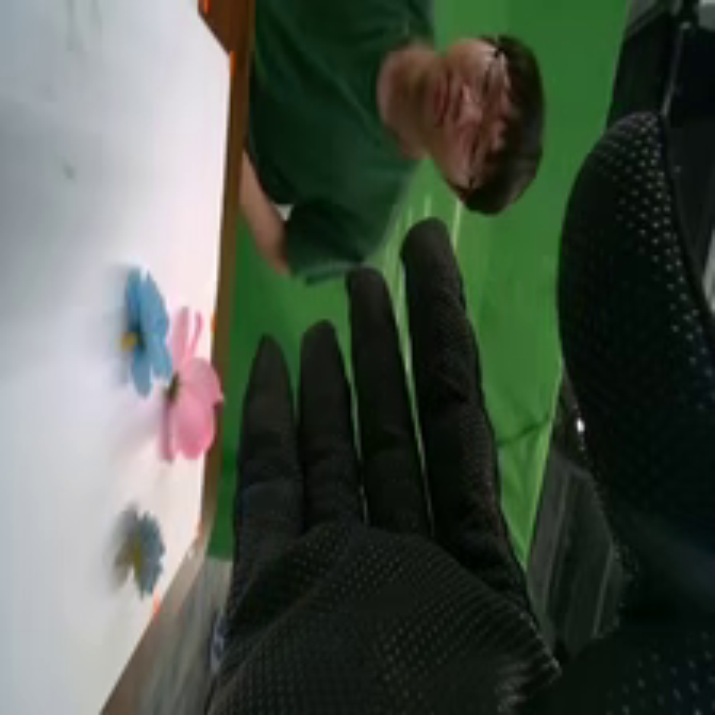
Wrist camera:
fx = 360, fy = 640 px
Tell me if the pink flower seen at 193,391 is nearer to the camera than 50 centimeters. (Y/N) Y
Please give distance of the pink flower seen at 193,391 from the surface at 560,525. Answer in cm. 245.1
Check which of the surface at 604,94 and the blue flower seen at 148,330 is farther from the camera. surface at 604,94
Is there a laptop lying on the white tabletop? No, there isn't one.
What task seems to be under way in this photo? A black-gloved hand seems to be reaching toward artificial-looking flowers on a white tabletop, perhaps to pick them up.
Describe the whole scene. The view is turned sideways, with a black hand with a dotted texture reaching out beside a white tabletop that holds a few blue and pink flowers. Across the table is a person with dark hair and glasses, wearing a dark green shirt. Behind them is a bright green backdrop.
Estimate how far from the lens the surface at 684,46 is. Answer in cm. 185.3
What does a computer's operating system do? It manages the computer's hardware and lets other programs run on it.
